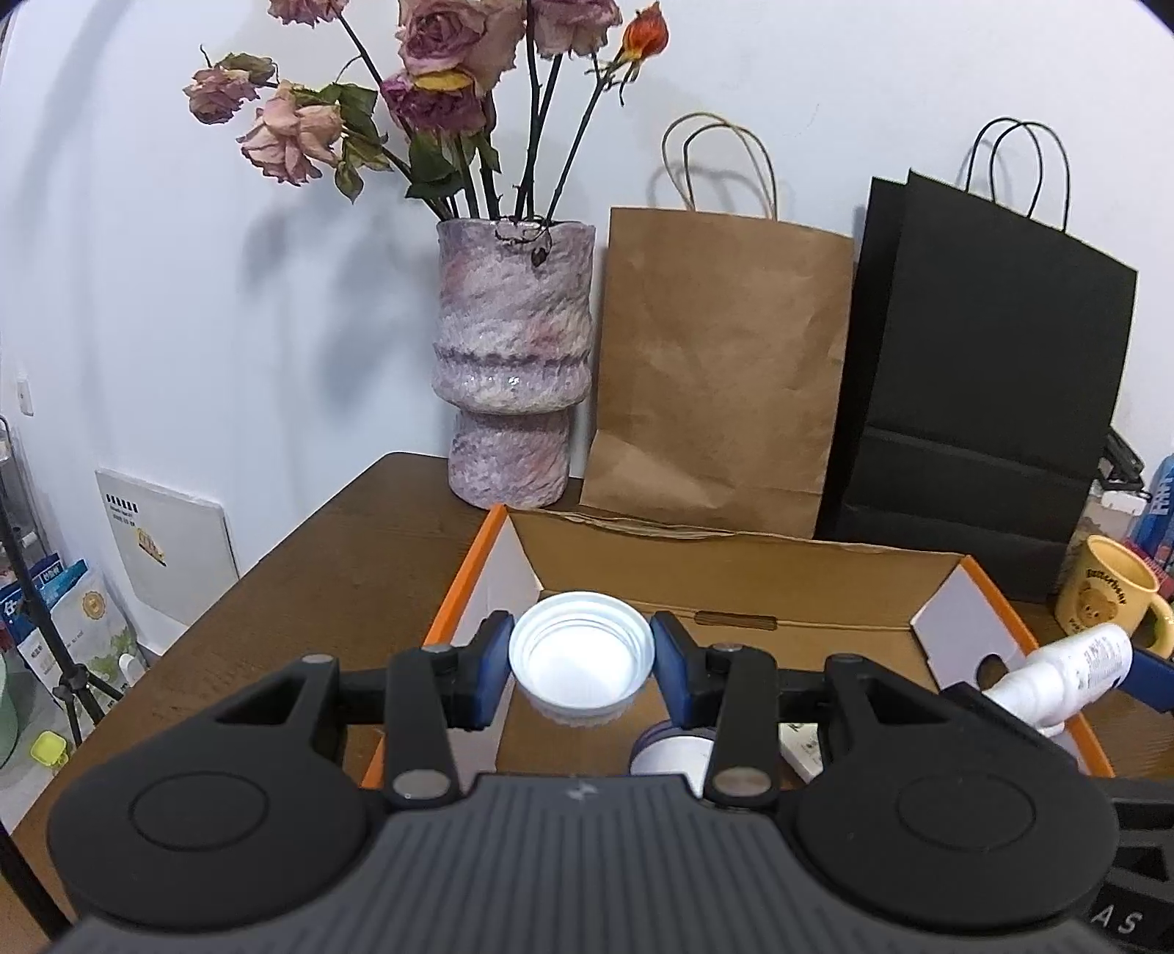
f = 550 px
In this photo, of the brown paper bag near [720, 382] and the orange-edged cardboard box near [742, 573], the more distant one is the brown paper bag.
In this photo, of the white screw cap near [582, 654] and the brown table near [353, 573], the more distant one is the brown table.
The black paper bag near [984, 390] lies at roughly 33.0 cm from the camera.
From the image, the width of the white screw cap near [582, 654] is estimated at 3.6 cm.
